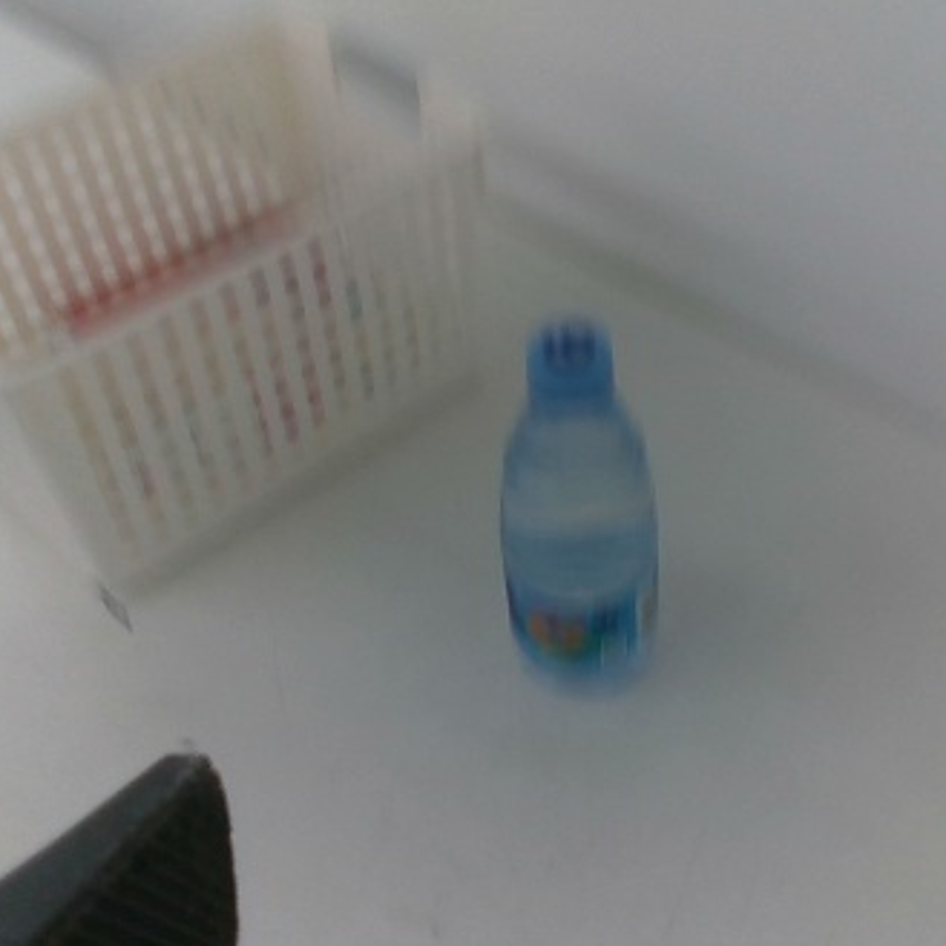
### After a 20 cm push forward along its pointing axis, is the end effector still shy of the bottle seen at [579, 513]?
yes

